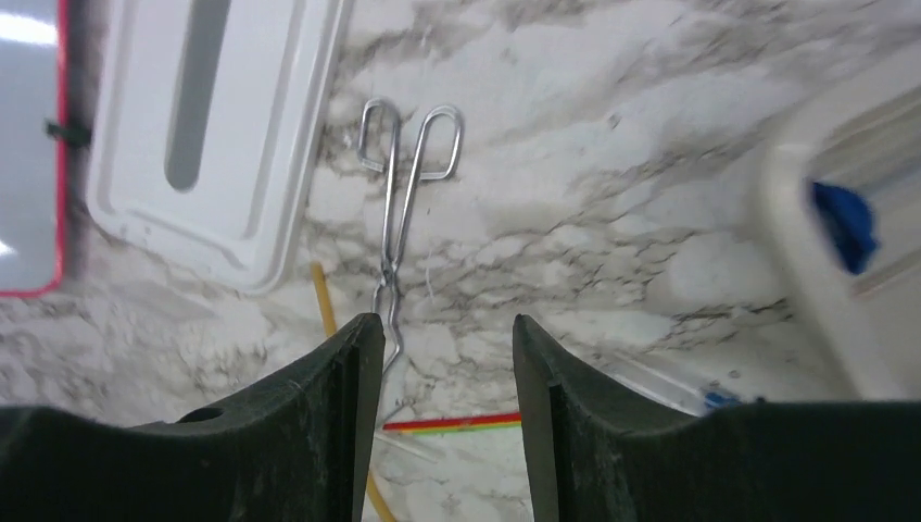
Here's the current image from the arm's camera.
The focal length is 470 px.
To move the amber rubber tube toward the frame edge it is already nearest, should the wrist yaw left or right? Answer: right
Would a line sliding down from the top of the photo reach the amber rubber tube before the white lid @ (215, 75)? Answer: no
If you covered the left half of this photo with your hand, would most of the amber rubber tube still be visible? Answer: no
Which side of the image centre has room free of the white lid, left or right? Answer: right
